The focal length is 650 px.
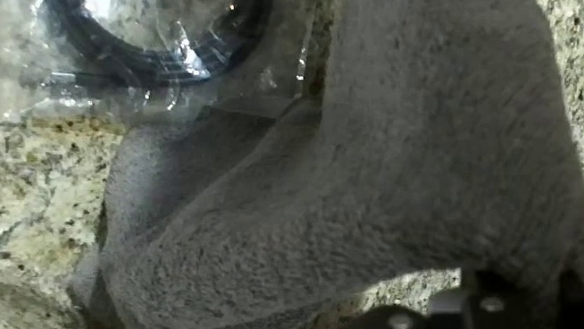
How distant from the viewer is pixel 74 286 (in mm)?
445

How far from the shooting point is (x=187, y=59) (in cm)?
43.4

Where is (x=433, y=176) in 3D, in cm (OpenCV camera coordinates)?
(3.2, 0.3, 14.6)

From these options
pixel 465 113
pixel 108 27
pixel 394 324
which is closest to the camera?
pixel 394 324

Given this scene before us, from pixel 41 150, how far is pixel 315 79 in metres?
0.180

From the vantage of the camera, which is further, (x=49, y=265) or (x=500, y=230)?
(x=49, y=265)

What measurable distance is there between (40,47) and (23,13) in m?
0.019

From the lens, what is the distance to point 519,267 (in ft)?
0.437

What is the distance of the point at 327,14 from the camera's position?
0.468 meters

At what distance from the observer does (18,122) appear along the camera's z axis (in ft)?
1.380

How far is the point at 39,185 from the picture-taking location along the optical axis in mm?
430

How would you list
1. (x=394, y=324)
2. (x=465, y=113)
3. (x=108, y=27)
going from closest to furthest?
1. (x=394, y=324)
2. (x=465, y=113)
3. (x=108, y=27)

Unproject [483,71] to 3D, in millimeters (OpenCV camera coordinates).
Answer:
(43, -21, 144)

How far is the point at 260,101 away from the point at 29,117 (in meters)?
0.137

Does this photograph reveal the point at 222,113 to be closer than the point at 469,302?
No

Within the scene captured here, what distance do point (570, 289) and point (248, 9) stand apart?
33.4 cm

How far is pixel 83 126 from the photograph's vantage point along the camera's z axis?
43.1cm

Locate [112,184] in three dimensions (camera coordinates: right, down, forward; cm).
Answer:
(-11.0, 1.4, 43.3)

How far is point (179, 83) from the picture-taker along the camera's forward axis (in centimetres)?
43.3

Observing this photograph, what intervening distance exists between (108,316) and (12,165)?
0.110 m

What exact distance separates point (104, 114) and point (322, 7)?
160 mm

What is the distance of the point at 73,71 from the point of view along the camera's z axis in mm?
419
